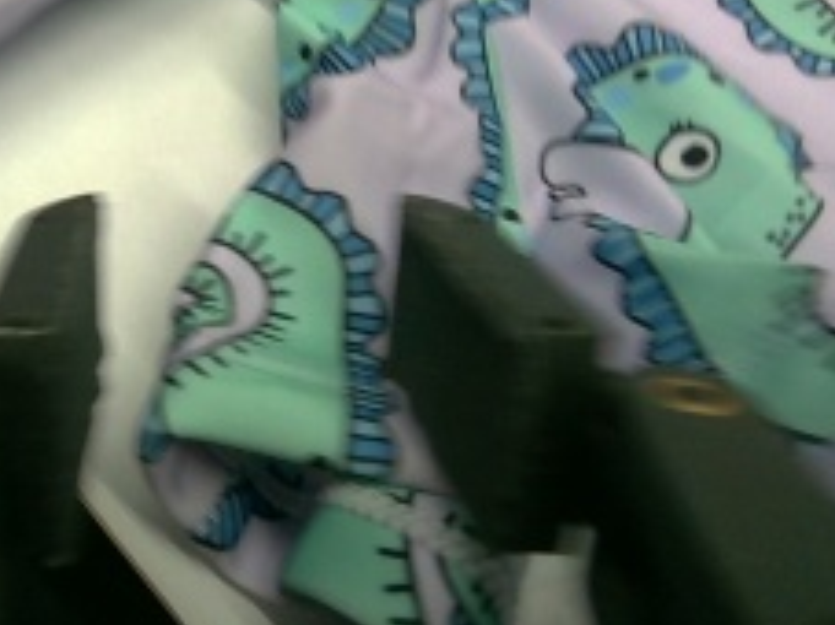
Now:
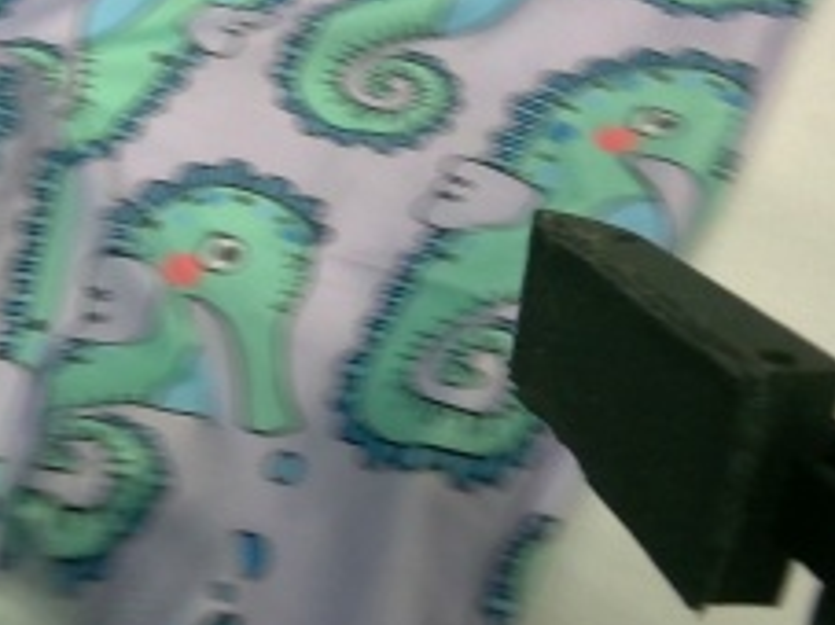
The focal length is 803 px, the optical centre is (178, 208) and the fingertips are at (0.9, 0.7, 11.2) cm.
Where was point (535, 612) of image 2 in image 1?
out of view
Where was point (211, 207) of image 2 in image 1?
[677, 95]
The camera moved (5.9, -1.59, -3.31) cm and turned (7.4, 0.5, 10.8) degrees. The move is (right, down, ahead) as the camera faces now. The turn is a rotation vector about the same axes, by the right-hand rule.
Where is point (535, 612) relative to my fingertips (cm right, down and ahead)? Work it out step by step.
Same point in image 1: out of view, so can't triangulate
Estimated depth ≈ 12.8 cm
Right of the camera = (x - centre x) * depth / focal length = (535 - 178) * 12.8 / 803 = 5.7 cm
Down from the camera = (y - centre y) * depth / focal length = (612 - 208) * 12.8 / 803 = 6.4 cm
Offset = (right, down, depth) - fingertips = (5.7, 6.4, 12.8) - (0.9, 0.7, 11.2) = (4.8, 5.7, 1.6) cm
Is that point where the fingertips would close? no
